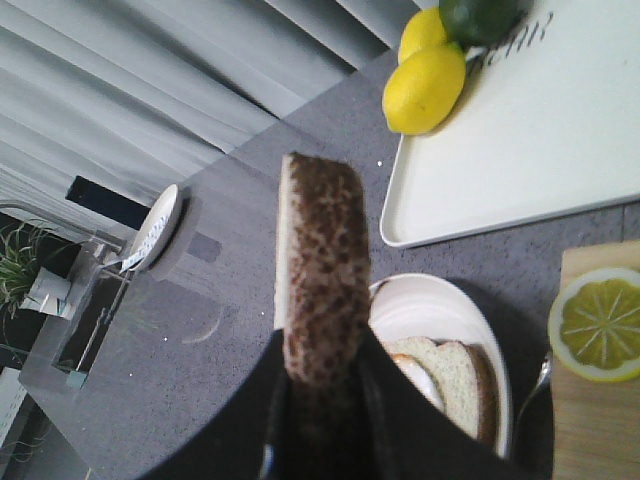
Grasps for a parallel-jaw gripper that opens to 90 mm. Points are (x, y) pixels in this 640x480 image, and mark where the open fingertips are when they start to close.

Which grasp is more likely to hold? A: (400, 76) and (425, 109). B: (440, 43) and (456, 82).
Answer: A

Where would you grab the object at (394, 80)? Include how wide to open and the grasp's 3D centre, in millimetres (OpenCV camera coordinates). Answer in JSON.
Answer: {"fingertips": [[379, 107], [460, 56]], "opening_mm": 89, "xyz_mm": [91, -131, 448]}

